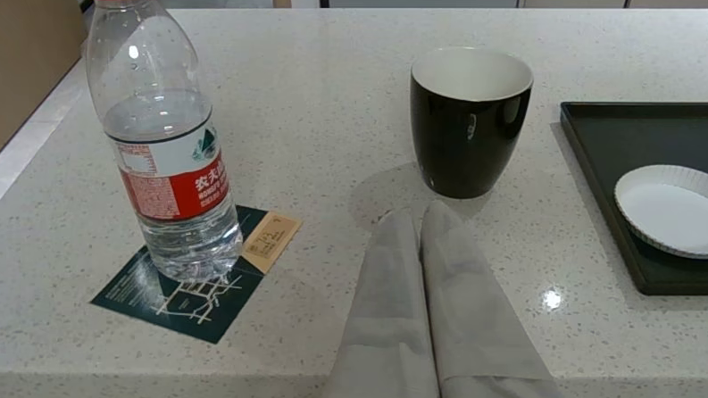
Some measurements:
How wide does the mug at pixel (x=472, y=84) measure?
8 cm
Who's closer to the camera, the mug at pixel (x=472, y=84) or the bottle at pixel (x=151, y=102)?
the bottle
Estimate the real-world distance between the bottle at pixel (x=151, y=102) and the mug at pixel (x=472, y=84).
27 cm
